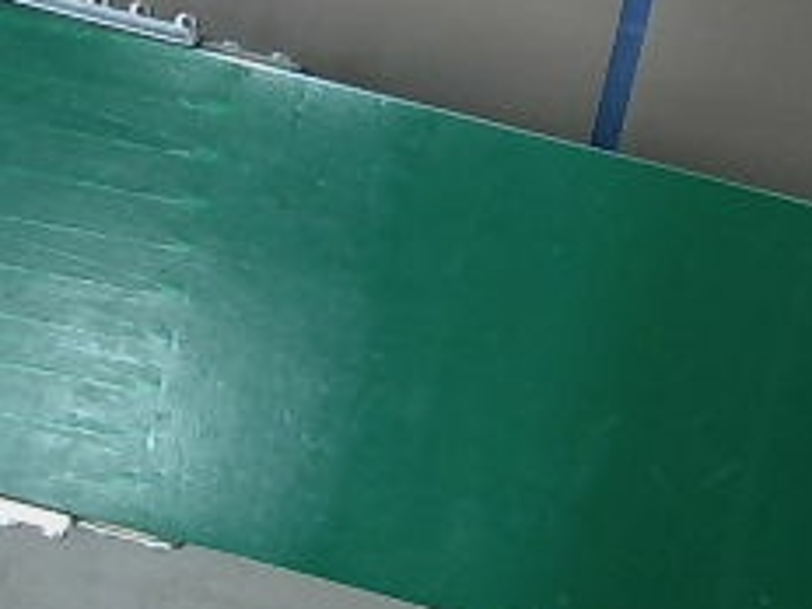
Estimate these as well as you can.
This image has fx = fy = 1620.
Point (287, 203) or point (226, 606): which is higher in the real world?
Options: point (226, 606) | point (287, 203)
point (287, 203)

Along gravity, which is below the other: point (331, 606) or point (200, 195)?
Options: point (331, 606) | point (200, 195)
point (331, 606)

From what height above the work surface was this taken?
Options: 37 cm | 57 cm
57 cm

